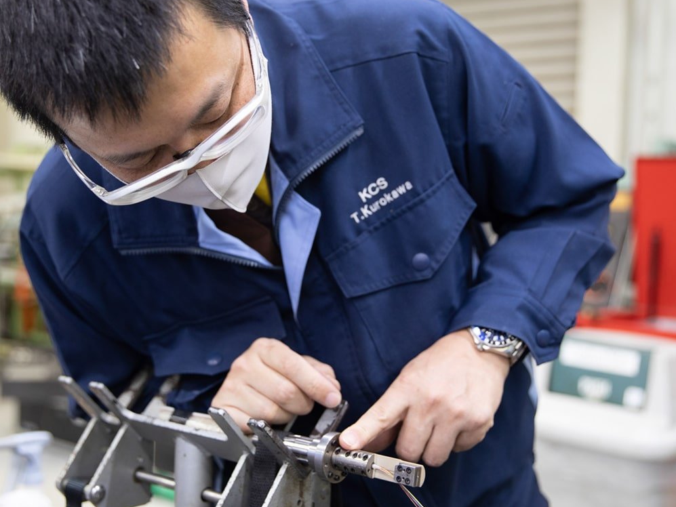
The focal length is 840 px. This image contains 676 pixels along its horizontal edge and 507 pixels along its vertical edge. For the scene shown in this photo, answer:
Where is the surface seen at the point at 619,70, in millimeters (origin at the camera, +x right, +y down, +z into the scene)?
(1131, -736, 3410)

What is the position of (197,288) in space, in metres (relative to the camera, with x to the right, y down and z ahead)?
(-0.16, 0.04, 0.96)

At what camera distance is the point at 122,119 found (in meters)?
0.67

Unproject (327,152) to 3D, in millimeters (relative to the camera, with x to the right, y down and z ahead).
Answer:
(-12, -111, 912)

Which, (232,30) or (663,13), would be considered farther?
(663,13)

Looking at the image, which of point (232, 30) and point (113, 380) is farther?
point (113, 380)

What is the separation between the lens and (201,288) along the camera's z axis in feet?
3.14

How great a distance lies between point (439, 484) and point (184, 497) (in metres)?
0.32

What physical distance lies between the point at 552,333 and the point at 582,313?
1.36 meters

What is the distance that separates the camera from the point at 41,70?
2.07 ft

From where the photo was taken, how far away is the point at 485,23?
3802 mm

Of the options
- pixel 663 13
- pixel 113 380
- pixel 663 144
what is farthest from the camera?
pixel 663 13

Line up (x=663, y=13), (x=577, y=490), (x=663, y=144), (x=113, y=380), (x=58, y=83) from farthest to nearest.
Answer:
(x=663, y=13) > (x=663, y=144) > (x=577, y=490) > (x=113, y=380) > (x=58, y=83)

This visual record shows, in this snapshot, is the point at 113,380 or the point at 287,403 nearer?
the point at 287,403

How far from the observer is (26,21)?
62cm

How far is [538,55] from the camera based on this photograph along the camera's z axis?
3706 millimetres

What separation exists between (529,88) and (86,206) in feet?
1.73

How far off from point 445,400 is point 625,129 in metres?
2.96

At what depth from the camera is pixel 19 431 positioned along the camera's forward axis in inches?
145

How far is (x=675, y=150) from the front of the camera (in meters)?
2.49

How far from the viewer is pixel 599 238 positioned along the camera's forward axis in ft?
3.25

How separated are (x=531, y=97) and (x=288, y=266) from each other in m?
0.34

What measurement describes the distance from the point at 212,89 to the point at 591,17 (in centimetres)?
311
